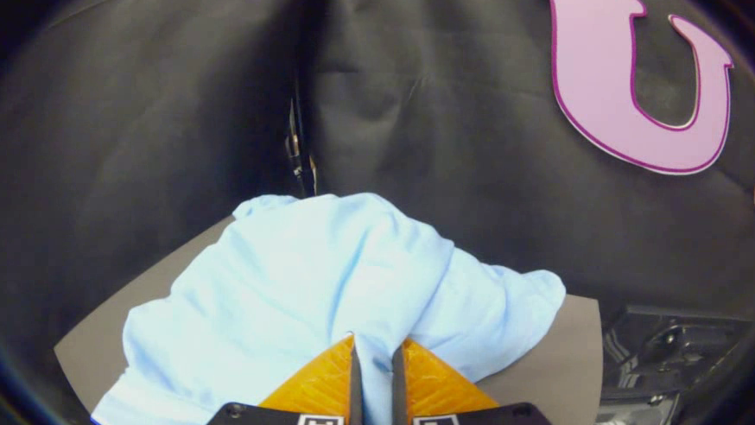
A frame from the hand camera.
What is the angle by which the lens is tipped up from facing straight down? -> Roughly 58°.
